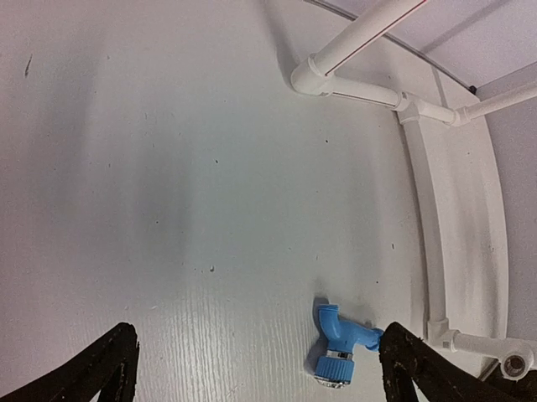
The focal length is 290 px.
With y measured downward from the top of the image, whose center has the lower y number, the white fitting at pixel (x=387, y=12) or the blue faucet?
The white fitting.
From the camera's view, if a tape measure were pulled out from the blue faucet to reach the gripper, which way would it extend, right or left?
Left.
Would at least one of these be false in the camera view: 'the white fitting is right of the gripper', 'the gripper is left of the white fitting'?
No.
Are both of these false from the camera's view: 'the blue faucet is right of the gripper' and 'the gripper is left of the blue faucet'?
No.
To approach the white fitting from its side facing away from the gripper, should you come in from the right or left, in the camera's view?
Right.
